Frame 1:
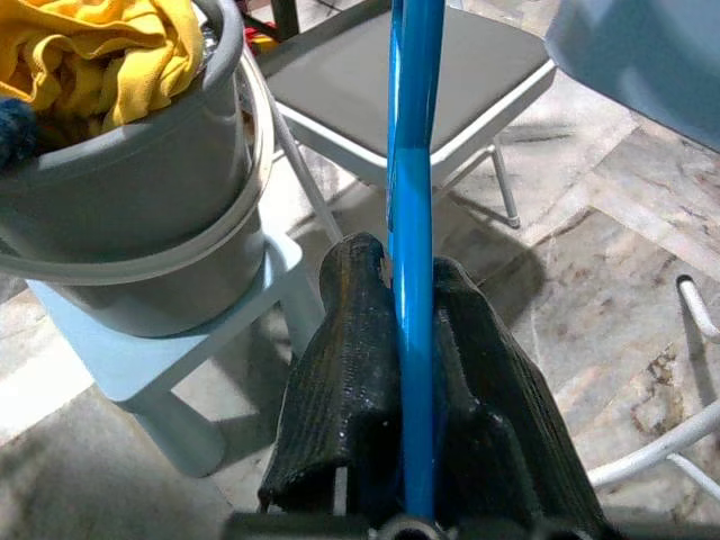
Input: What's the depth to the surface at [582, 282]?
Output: Roughly 91.5 cm.
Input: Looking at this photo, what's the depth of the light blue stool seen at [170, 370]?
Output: Estimated at 54.9 cm.
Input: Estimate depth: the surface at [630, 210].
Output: Somewhere near 101.7 cm.
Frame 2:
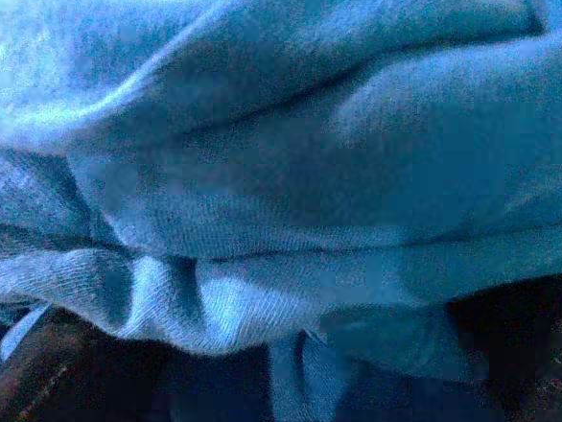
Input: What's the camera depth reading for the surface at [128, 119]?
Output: Its depth is about 5.2 cm.
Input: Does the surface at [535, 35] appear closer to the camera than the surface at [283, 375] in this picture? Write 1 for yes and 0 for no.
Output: 1
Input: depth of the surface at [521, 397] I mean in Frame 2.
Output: 6.9 cm or so.
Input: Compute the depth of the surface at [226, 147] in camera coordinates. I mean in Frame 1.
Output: Roughly 40.9 cm.
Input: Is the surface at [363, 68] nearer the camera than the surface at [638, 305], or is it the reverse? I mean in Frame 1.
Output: The surface at [363, 68].
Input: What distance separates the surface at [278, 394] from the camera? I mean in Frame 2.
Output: 8.8 cm from the camera.
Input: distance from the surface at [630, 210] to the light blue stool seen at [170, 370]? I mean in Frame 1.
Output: My estimate is 98.9 cm.
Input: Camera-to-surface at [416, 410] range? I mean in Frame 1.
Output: 6.1 cm from the camera.
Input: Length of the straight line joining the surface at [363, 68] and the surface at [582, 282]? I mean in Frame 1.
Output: My estimate is 60.1 cm.
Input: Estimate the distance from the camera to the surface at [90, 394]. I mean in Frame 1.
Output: I'd say 82.3 cm.
